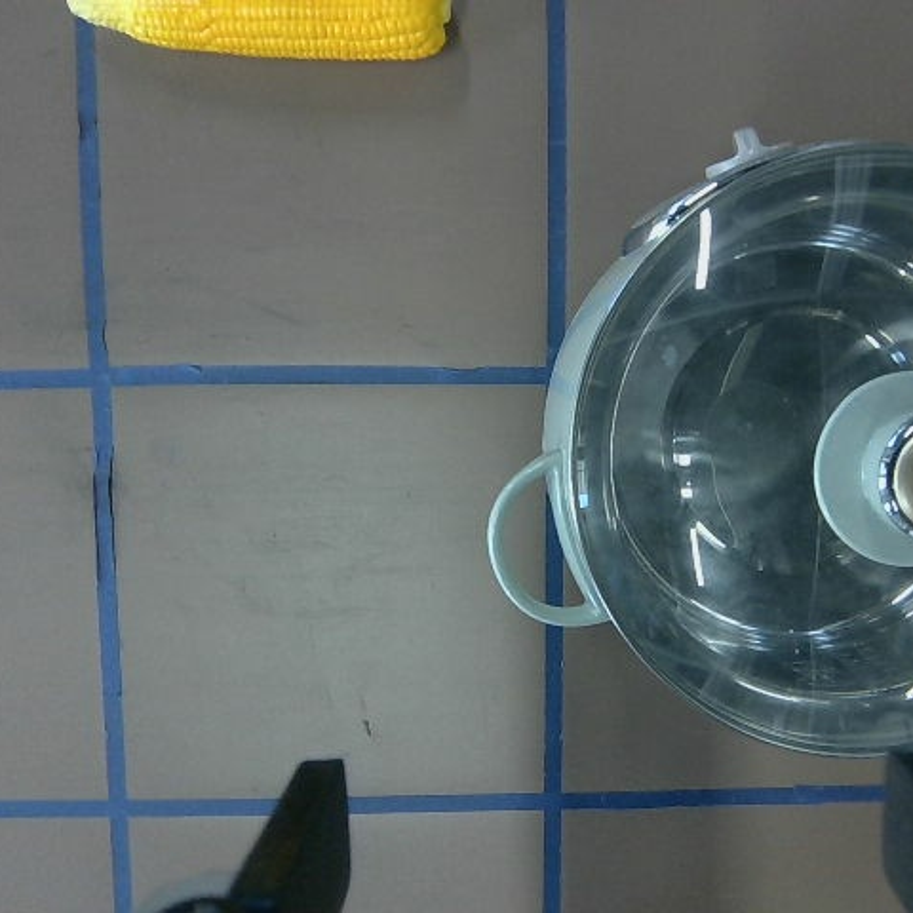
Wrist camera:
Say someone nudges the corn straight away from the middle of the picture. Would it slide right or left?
Left.

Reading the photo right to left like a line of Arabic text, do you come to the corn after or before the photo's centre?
After.

